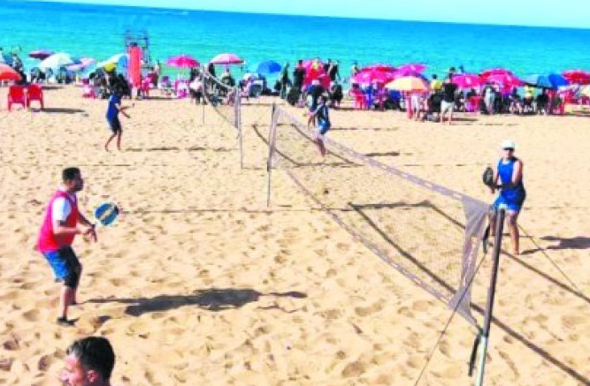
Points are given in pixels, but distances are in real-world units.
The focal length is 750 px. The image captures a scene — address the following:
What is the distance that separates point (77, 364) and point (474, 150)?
589 inches

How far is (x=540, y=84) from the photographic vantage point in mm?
27405

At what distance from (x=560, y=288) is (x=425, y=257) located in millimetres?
1433

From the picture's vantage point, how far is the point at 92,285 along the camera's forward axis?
7.16 metres

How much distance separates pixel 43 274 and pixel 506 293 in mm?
4647

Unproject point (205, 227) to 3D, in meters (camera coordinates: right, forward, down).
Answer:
(-1.13, 9.39, 0.44)

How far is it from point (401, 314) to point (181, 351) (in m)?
2.12

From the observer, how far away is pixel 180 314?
6584mm

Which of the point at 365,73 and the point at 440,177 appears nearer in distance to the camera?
the point at 440,177

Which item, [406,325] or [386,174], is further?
[386,174]

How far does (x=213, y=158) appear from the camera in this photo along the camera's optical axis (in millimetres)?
14284

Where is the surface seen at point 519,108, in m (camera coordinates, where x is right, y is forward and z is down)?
(8.19, 27.62, -3.10)

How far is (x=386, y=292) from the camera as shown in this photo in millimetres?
7403

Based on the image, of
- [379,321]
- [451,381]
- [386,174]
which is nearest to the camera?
[451,381]

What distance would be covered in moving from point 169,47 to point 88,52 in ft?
37.6

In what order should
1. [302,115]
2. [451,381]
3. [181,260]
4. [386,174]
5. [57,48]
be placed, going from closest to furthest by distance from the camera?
1. [451,381]
2. [181,260]
3. [386,174]
4. [302,115]
5. [57,48]

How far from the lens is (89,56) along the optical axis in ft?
206

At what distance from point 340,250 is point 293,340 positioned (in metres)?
2.64

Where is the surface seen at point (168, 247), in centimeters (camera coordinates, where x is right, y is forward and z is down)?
(-145, 848, 63)

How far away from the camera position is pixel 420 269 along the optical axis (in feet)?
24.0

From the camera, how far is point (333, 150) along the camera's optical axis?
14345 millimetres

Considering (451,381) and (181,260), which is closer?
(451,381)

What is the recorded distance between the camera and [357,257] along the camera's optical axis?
8474 mm
